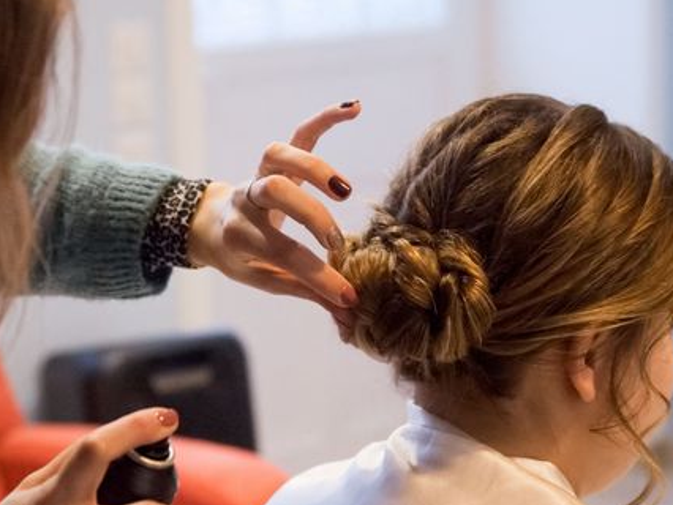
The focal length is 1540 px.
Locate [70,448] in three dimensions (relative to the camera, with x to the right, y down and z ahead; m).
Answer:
(-0.18, 0.14, 1.07)

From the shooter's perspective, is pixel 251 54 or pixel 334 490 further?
pixel 251 54

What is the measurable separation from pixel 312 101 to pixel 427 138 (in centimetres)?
224

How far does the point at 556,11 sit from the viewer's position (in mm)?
3694

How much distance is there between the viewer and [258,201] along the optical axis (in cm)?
131

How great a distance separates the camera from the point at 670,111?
144 inches

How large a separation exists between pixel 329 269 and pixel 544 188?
7.4 inches

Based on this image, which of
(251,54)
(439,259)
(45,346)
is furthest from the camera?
(251,54)

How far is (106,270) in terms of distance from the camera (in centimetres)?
152

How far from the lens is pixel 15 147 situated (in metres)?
1.01

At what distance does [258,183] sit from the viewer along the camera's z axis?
4.30ft

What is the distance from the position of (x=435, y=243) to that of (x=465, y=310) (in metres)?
0.07

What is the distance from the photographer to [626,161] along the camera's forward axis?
4.12ft

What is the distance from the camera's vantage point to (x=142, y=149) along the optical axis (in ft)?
9.57

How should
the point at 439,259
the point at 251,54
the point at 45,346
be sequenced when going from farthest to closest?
the point at 251,54 → the point at 45,346 → the point at 439,259

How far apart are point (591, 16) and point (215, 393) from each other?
4.58ft

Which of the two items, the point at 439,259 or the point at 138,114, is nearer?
the point at 439,259

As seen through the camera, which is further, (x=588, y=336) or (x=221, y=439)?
(x=221, y=439)

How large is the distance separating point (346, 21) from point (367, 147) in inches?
11.8

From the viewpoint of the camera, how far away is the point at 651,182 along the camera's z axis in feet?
4.13

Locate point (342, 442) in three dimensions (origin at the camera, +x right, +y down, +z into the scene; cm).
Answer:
(1, 46, 370)

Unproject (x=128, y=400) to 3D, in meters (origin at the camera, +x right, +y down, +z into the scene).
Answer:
(-0.37, 0.26, 2.76)

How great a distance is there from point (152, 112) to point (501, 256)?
1778 millimetres
